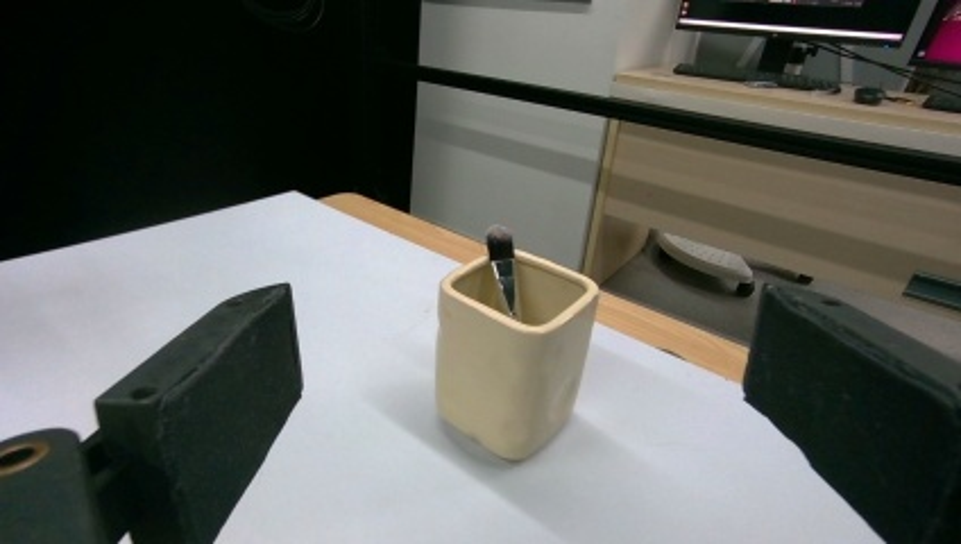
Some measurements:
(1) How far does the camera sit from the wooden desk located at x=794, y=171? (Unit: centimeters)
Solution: It's 120.3 cm away.
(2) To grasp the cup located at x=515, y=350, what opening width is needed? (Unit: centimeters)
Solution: roughly 9.2 cm
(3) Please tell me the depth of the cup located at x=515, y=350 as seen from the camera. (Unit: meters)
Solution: Its depth is about 0.267 m.
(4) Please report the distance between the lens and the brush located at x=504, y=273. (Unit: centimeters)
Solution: 32.9 cm or so.
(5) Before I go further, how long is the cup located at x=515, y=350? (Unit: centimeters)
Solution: Roughly 13.0 cm at its longest.
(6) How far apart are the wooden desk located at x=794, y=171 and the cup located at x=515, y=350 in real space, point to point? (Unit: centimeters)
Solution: 123.7 cm or so.
